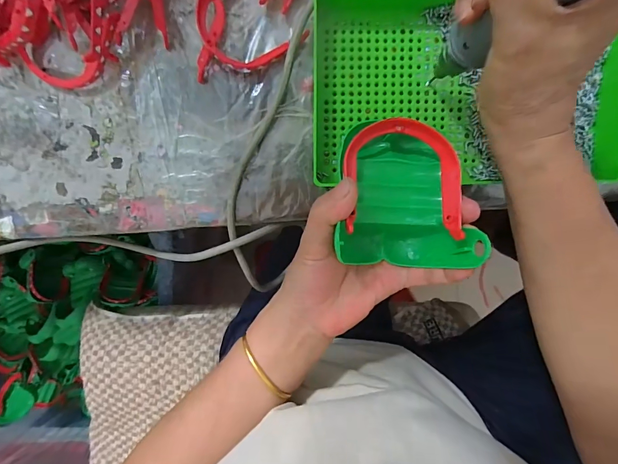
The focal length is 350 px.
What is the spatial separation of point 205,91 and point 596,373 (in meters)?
0.349

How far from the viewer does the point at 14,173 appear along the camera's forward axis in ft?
0.954

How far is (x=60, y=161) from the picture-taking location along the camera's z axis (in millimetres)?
292

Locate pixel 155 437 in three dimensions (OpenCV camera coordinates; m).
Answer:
(-0.120, 0.160, 0.274)

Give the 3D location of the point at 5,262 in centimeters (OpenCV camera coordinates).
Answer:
(-61.3, 6.1, 68.7)

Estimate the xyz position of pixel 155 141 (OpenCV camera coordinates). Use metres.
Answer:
(-0.133, -0.079, 0.297)

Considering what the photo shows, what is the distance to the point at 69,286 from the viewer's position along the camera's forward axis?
0.647 metres

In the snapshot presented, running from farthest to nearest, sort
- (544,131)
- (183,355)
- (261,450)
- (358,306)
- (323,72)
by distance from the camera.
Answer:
(183,355) > (323,72) > (358,306) > (261,450) > (544,131)

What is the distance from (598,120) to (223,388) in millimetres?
374

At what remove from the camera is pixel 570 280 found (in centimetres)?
22.2

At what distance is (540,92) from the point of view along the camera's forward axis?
7.30 inches

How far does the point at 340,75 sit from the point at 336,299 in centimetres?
18.2

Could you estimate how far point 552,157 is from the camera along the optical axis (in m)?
0.206

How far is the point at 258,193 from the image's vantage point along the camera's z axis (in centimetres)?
30.9

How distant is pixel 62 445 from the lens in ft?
2.599

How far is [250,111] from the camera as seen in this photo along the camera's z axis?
299 millimetres

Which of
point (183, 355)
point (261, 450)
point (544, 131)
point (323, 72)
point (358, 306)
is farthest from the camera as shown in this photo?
point (183, 355)

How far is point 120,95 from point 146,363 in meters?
0.355

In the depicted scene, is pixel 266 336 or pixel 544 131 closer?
pixel 544 131

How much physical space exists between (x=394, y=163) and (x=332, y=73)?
0.102m

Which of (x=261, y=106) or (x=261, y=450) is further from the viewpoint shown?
(x=261, y=106)

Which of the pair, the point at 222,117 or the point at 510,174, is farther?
the point at 222,117

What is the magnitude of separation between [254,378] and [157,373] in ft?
0.930
